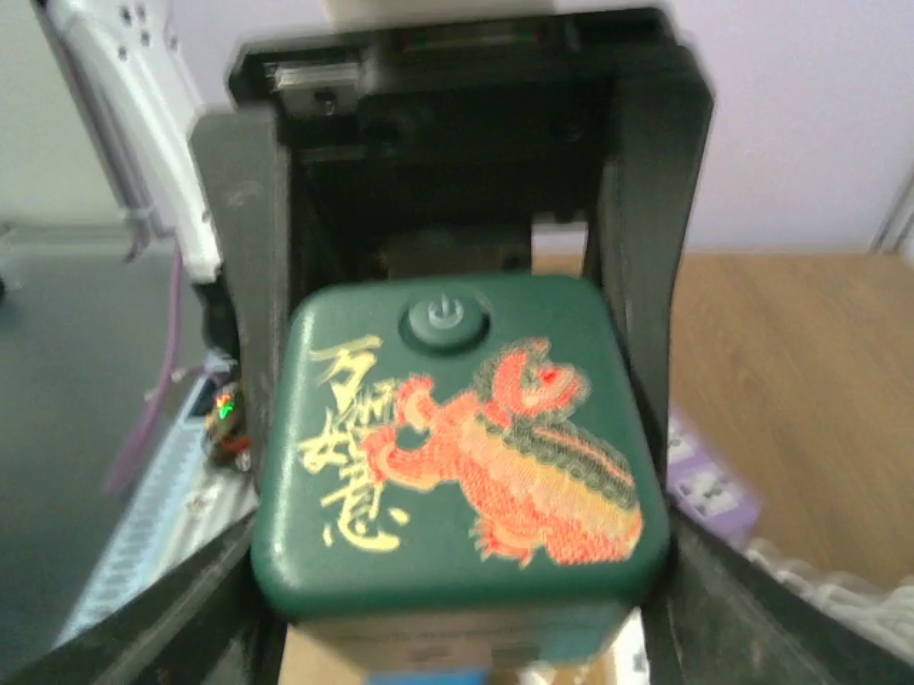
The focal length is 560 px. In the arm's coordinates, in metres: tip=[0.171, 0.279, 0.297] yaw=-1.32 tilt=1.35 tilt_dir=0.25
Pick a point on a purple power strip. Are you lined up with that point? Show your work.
Purple power strip: pixel (709, 495)
Where the gripper would land if lowered straight down: (462, 536)
Offset right in the picture: about 0.184 m
Offset up in the picture: about 0.191 m
Picture right, in the arm's axes = (cos(yaw), sin(yaw)) = (cos(-1.32), sin(-1.32)) = (0.248, -0.969)
Picture up, in the arm's axes = (-sin(yaw), cos(yaw)) = (0.969, 0.248)
Move = offset right * picture right + offset up * picture up = 0.184 * (0.248, -0.969) + 0.191 * (0.969, 0.248) = (0.231, -0.131) m
Goal = tip + move = (0.171, 0.279) + (0.231, -0.131) = (0.402, 0.148) m
Length of the move = sqrt(0.231^2 + (-0.131)^2) = 0.266 m
Lined up (within 0.02 m)? 0.266 >= 0.02, so no
